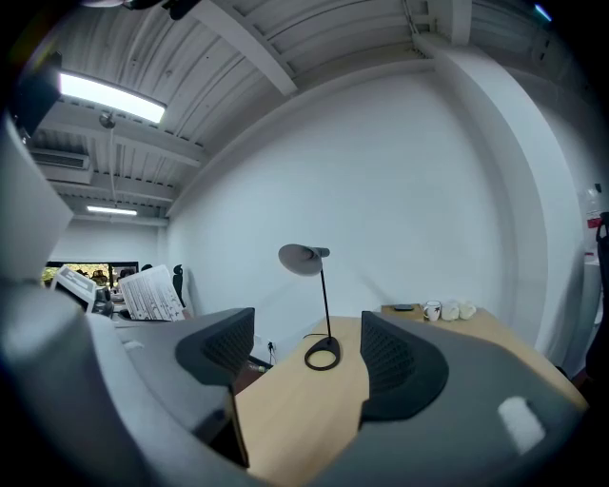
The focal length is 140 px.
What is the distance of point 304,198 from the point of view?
1.013 m

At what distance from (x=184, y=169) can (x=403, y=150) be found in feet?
11.563

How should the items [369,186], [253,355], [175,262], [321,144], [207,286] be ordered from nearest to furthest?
1. [369,186]
2. [321,144]
3. [253,355]
4. [207,286]
5. [175,262]

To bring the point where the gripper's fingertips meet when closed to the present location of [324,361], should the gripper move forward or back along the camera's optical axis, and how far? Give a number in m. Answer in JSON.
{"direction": "forward", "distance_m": 0.362}

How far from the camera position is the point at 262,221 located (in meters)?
1.216

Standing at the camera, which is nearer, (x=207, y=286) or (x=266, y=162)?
(x=266, y=162)

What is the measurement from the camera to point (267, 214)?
46.58 inches

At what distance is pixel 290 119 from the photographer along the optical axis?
1.091 m

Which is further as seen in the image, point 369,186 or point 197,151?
point 197,151

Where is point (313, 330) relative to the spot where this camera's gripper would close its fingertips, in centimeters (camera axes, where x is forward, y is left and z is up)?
(63.2, -4.9, -44.3)

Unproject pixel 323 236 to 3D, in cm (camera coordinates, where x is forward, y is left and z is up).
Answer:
(94.2, -11.2, 4.1)

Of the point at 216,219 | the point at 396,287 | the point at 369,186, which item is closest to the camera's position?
the point at 396,287

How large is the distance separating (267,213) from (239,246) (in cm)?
49.3

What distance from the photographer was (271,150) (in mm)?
1186

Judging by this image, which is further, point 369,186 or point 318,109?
point 318,109

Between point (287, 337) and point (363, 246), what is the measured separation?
3.132ft

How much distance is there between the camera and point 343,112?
84.9cm

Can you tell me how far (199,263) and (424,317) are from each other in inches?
104.32

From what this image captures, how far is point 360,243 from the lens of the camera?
2.703 feet

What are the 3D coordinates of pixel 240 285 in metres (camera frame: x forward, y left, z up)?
(1.380, 0.678, -0.446)

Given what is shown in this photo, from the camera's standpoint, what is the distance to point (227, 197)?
1510 millimetres

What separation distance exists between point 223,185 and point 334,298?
1.753 m

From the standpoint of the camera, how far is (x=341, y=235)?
881 mm

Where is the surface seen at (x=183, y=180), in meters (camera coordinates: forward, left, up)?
(2.413, 2.652, 1.350)

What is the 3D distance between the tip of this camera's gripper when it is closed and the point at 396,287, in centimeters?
82.5

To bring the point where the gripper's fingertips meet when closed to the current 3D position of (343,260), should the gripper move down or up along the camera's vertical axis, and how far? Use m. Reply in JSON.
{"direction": "down", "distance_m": 0.056}

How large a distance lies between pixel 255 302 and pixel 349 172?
4.388ft
